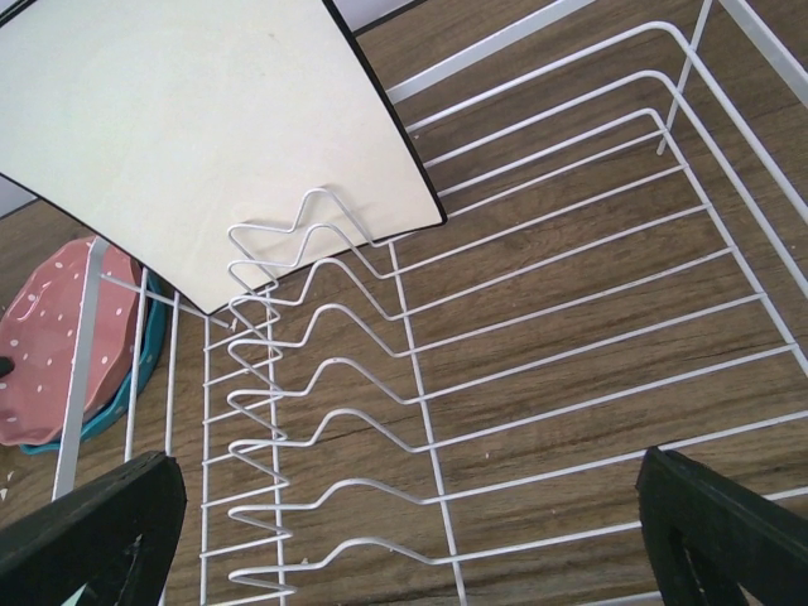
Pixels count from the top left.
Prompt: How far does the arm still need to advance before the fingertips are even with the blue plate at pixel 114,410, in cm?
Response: Estimated 26 cm.

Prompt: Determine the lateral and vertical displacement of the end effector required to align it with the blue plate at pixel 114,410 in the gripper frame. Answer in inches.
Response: Go 10 in left and 7 in down.

